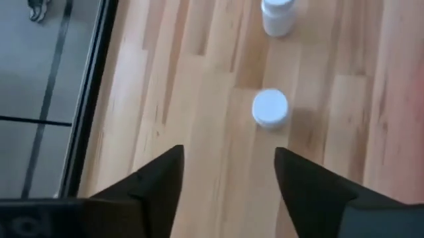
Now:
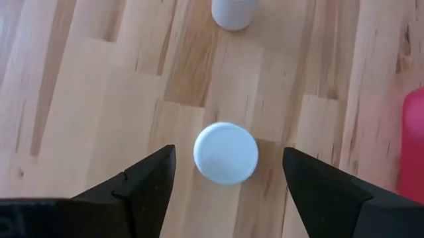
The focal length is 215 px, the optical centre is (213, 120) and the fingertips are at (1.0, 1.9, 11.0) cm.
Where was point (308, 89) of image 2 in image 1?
[339, 70]
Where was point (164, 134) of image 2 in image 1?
[235, 110]
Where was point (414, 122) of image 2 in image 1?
out of view
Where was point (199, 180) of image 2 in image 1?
[259, 133]
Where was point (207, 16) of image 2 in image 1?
[260, 29]
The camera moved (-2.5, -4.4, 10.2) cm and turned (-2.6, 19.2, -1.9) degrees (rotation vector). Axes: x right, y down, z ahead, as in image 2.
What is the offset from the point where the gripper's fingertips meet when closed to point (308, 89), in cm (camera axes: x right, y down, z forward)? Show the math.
Same point in image 1: (339, 70)
Lens distortion: small
With the camera's turn undone = (339, 70) rotated by (2.6, -19.2, 1.9) degrees = (258, 69)
Parallax in x = 258 - 308 = -50 px
Pixels from centre = 258 - 213 = 45 px
Depth = (focal length * move right - pixels from centre * move ahead) / parallax = (215 * (-2.5) - 45 * 10.2) / (-50) = (-537.5 - 459) / (-50) = -996.5 / (-50) = 19.9 cm
Right of the camera = (x - centre x) * depth / focal length = (308 - 213) * 19.9 / 215 = 8.8 cm
Down from the camera = (y - centre y) * depth / focal length = (89 - 120) * 19.9 / 215 = -2.9 cm
Offset = (right, down, depth) - fingertips = (8.8, -2.9, 19.9) - (1.0, 1.9, 11.0) = (7.8, -4.8, 8.9) cm
Would closing now pinch that exact spot? no
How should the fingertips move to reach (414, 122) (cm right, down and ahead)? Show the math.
Same point in image 1: out of view, so can't triangulate
Estimated depth: about 19.1 cm
Right of the camera: about 18.1 cm
Down from the camera: about 0.2 cm
Offset = (right, down, depth) - fingertips = (18.1, 0.2, 19.1) - (1.0, 1.9, 11.0) = (17.1, -1.7, 8.1) cm
Would closing now pinch that exact spot? no
